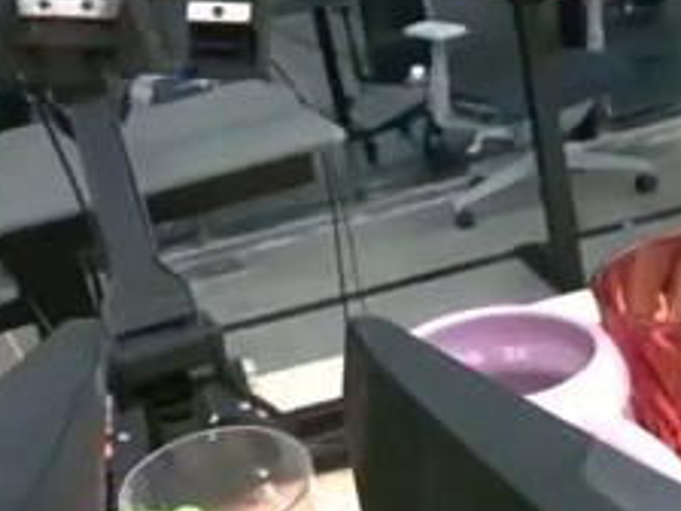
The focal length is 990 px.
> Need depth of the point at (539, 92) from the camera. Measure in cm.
I'd say 301.6 cm.
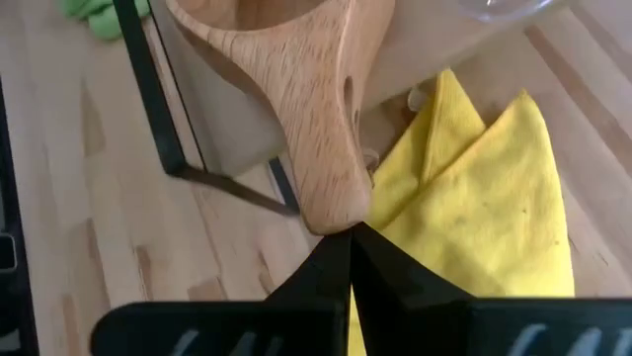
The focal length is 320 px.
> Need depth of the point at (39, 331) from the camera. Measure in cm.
I'd say 34.5 cm.
